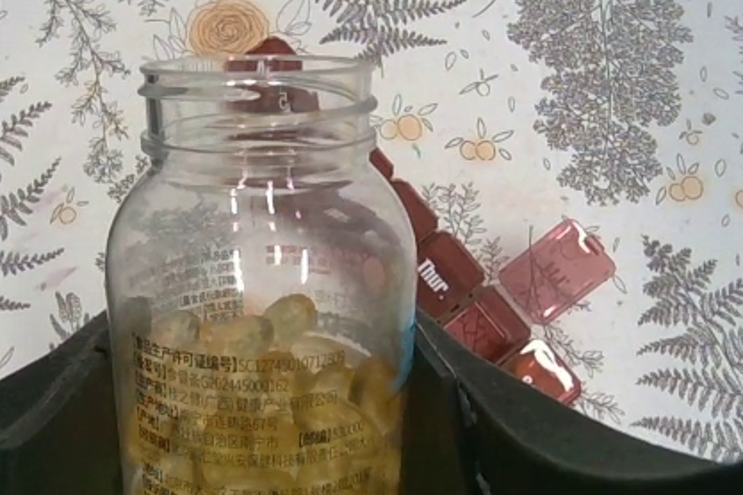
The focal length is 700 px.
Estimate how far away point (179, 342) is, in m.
0.10
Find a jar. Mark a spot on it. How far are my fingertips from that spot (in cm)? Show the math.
Where the fingertips would meet: at (266, 315), depth ≈ 14.9 cm
Jar: at (262, 244), depth ≈ 9.8 cm
Ahead = object depth - fingertip depth = 9.8 - 14.9 = -5.1 cm
Right of the fingertips ≈ 0.0 cm
Down from the fingertips ≈ -1.6 cm
Distance = √(ahead² + right² + down²) = √((-5.1)² + 0.0² + (-1.6)²) = 5.3 cm
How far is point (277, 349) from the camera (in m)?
0.10
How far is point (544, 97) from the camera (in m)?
0.33
